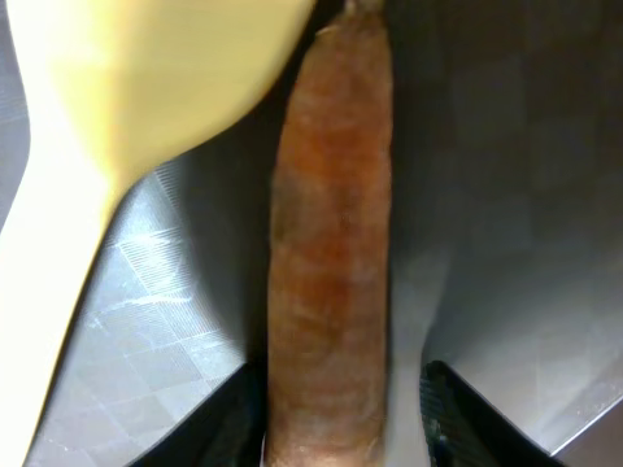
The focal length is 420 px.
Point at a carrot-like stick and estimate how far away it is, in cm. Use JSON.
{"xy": [331, 179], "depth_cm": 6.3}
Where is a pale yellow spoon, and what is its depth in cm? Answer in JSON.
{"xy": [149, 70], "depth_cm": 5.5}
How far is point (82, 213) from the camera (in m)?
0.071
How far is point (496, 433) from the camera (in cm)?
6.1
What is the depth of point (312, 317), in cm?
6.9
